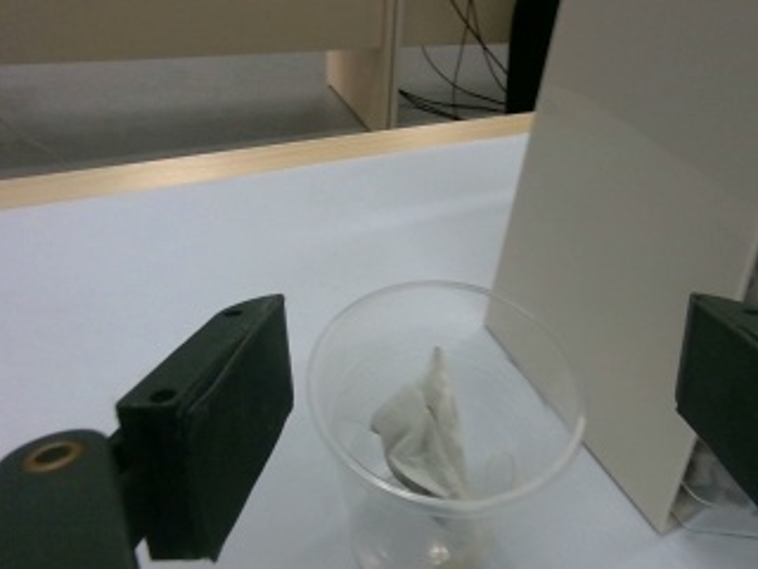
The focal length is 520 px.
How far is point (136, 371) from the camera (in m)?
0.227
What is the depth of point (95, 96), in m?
1.800
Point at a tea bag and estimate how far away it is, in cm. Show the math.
Pixel: (415, 420)
Edges: (382, 436), (459, 421)
Span in pixels = sqrt((459 - 382)^2 + (436 - 421)^2) = 78 px
Real span ≈ 2.3 cm
Depth = focal length * real span / span in pixels = 520 * 2.3 / 78 = 15.3 cm
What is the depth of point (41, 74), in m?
1.856
